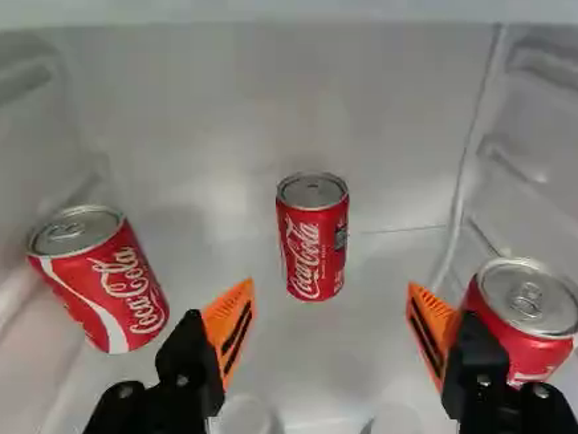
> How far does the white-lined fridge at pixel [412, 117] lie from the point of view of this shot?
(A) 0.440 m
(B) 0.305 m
(B) 0.305 m
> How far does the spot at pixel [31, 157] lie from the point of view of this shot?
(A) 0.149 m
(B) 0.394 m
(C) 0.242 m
(C) 0.242 m
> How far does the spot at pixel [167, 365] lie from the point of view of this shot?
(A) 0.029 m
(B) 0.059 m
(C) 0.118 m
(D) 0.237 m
(C) 0.118 m
